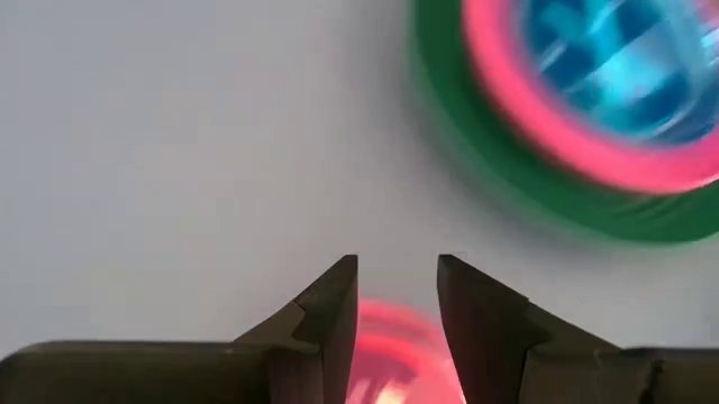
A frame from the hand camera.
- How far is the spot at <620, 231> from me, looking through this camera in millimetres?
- 202 mm
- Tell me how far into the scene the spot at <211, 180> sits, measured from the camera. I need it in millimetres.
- 191 mm
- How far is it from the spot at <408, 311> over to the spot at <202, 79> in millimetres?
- 173 mm
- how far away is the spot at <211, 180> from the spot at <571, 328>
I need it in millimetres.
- 176 mm
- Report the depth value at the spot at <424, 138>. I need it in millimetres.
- 220 mm
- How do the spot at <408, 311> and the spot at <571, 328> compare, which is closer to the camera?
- the spot at <571, 328>
